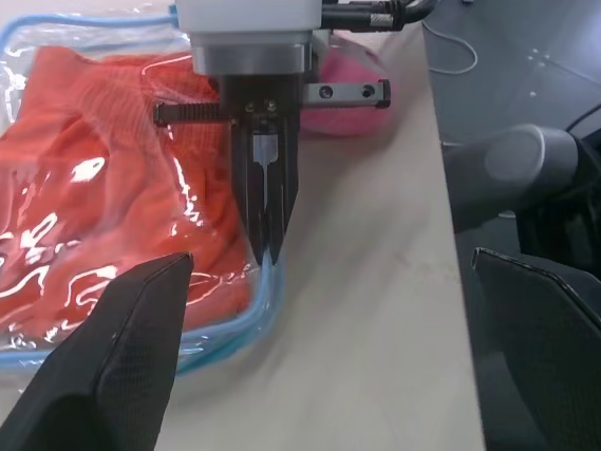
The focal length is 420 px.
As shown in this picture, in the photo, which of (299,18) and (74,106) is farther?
(74,106)

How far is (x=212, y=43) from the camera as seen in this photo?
15.1 centimetres

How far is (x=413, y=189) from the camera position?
0.932 ft

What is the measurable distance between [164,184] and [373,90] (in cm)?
11.9

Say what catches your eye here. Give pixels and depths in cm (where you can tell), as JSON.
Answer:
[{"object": "orange cloth", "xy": [86, 192], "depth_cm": 22.2}, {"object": "clear plastic pouch", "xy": [13, 298]}]

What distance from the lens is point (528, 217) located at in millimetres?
445

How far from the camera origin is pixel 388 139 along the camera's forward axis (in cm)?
30.1

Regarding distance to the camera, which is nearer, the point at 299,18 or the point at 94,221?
the point at 299,18

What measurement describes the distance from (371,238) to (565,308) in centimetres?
19.5

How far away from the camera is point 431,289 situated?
0.830 ft

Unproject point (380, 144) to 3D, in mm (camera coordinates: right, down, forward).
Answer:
(57, -58, 299)

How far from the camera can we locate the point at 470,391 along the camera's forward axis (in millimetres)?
229

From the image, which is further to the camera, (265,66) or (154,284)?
(265,66)

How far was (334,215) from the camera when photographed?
269 mm

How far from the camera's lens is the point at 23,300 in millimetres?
198

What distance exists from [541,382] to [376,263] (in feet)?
0.598

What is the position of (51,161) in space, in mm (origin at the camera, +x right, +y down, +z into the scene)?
(-140, -36, 228)
